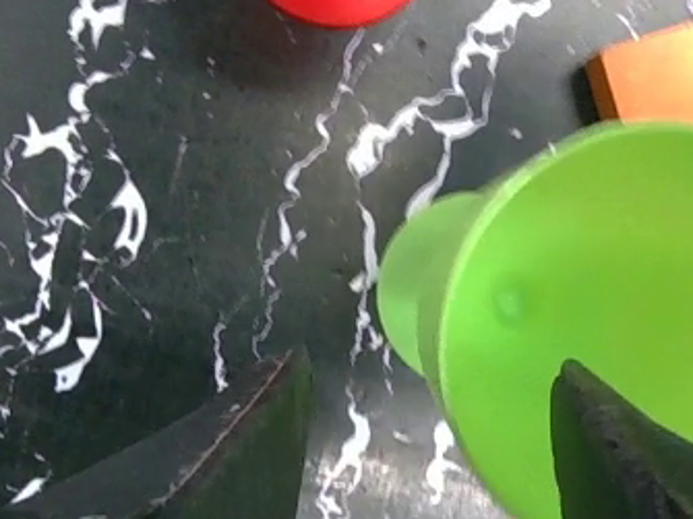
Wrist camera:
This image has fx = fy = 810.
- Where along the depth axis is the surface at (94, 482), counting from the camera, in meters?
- About 0.091 meters.
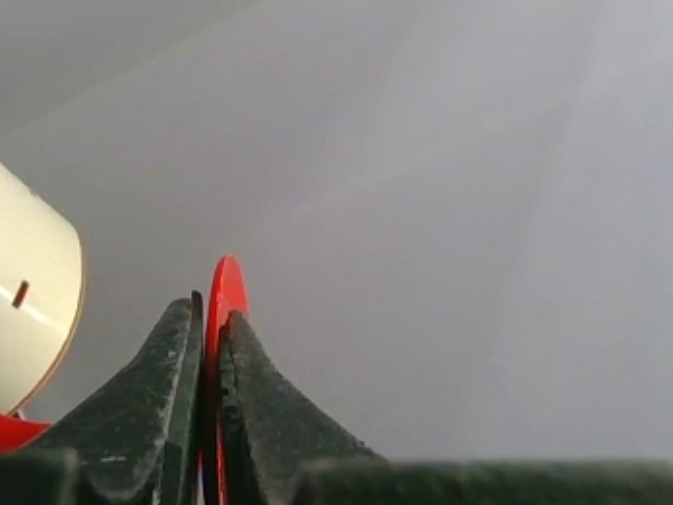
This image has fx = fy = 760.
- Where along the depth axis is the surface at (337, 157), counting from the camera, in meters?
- About 0.834 meters.
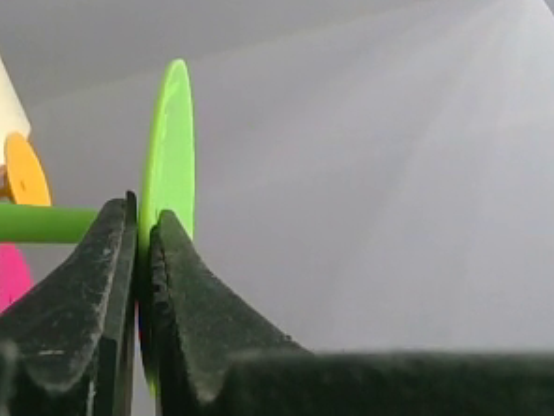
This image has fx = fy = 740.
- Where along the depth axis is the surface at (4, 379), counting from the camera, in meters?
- About 0.037 meters.
